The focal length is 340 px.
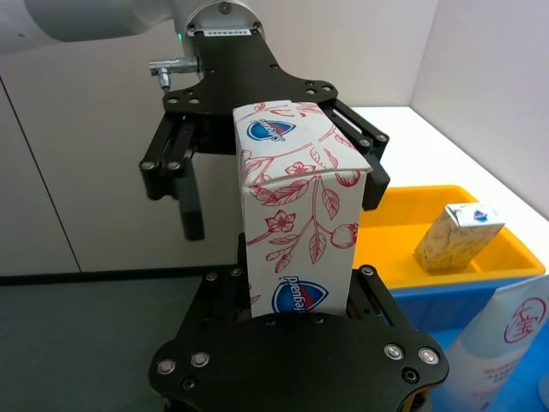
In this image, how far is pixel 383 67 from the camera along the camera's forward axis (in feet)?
2.879

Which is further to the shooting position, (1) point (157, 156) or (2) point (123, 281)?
(2) point (123, 281)

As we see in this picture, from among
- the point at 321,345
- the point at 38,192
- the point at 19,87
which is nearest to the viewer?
the point at 321,345

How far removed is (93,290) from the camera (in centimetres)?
131.7

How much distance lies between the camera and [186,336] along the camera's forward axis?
11.9 cm

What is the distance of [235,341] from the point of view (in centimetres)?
11.5

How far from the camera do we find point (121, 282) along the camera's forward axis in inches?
53.10

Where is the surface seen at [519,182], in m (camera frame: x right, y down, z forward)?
(0.446, -0.040, 0.611)

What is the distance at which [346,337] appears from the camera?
0.114 metres

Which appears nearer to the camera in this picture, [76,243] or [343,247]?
[343,247]

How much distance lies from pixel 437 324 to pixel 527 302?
0.558 feet

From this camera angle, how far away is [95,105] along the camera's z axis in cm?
88.7

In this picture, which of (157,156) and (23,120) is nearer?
(157,156)

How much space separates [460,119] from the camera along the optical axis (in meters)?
0.754

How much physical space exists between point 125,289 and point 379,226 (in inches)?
45.12

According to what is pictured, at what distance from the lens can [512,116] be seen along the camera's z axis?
61.4 centimetres

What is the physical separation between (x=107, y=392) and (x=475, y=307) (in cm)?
107.1

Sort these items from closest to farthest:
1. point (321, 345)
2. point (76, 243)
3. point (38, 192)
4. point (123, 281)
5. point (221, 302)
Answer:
point (321, 345) → point (221, 302) → point (38, 192) → point (76, 243) → point (123, 281)

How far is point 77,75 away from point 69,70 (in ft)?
0.068

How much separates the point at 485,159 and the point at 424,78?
0.302 m

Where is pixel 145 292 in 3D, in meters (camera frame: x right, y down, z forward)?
(-0.511, 0.345, 1.313)

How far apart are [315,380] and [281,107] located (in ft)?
0.339

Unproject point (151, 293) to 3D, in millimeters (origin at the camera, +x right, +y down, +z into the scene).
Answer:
(-484, 349, 1306)
